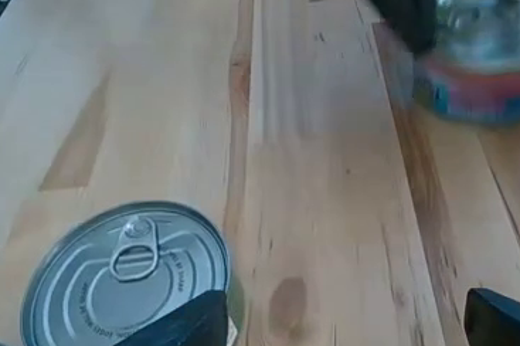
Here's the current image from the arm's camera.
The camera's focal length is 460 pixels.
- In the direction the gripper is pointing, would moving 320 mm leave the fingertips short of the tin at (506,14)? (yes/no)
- No
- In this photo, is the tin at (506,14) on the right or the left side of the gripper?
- Right
